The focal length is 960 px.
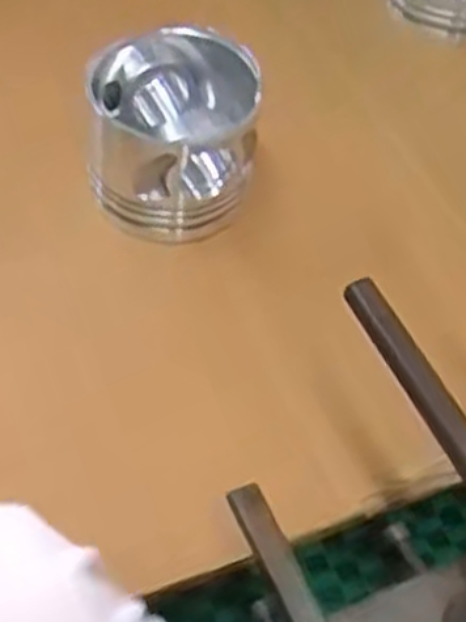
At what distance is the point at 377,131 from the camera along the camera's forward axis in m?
0.561

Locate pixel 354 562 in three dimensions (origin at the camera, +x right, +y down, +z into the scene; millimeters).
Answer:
(48, 101, 404)

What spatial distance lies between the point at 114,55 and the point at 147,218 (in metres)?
0.087

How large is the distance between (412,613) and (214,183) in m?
0.232

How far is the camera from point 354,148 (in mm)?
550

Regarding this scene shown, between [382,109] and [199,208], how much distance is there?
0.147 meters

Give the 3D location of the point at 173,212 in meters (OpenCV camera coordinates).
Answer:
(-0.031, -0.052, 0.497)

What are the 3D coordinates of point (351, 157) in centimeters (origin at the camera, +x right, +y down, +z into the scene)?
(6.7, -8.7, 54.5)

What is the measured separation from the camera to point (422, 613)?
34.1 centimetres

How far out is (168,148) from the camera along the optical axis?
1.468ft

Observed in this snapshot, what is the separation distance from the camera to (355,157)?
1.790ft

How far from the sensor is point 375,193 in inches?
20.85

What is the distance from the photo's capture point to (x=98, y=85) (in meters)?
0.480

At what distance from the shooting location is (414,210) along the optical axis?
525 millimetres

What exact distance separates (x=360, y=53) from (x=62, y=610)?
0.472m

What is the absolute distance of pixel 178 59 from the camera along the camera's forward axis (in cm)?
49.5

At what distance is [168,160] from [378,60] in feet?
0.708
